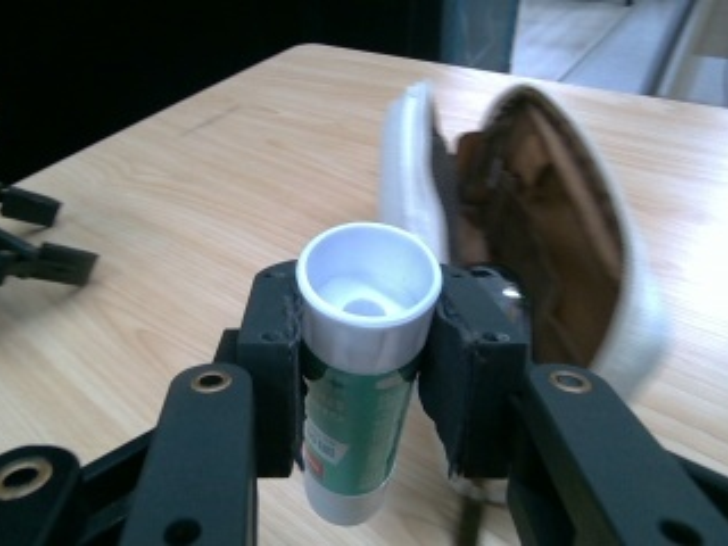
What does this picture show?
A black two-fingered gripper holds a white and green cylinder above a light wooden table, with an open white pouch with a brown lining behind it.
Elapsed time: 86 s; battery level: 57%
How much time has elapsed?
86 s
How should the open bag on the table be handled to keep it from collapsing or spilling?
Lift it gently by its sides, keeping the opening facing up.
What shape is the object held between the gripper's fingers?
It is a cylinder with a round, recessed end.
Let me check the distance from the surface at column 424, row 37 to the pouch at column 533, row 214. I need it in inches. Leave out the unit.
52.5
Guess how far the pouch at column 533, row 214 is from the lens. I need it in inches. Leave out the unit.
10.0
